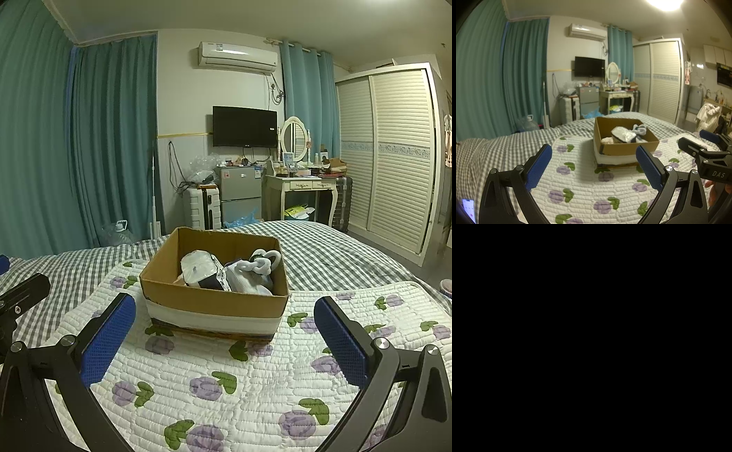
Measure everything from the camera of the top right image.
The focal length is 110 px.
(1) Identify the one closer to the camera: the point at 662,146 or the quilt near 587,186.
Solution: quilt near 587,186
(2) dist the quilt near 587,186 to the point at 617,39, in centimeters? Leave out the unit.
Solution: 291.2
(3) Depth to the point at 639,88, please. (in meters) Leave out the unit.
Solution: 2.624
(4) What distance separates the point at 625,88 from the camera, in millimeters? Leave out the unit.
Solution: 2354
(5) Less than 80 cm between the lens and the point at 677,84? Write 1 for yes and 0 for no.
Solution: 0
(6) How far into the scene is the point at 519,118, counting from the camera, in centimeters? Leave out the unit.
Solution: 169.6
